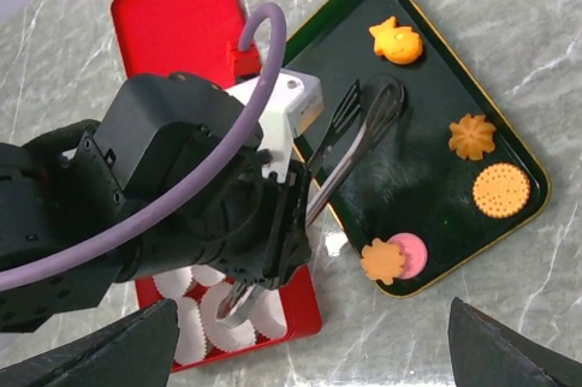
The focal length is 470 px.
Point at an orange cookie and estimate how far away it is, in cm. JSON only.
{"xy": [503, 185], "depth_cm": 41.7}
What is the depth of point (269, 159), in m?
0.322
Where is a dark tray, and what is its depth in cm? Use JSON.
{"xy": [411, 185], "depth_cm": 46.8}
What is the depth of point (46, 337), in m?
0.739
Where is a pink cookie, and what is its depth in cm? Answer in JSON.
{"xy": [411, 245], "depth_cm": 45.6}
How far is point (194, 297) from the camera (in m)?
0.581
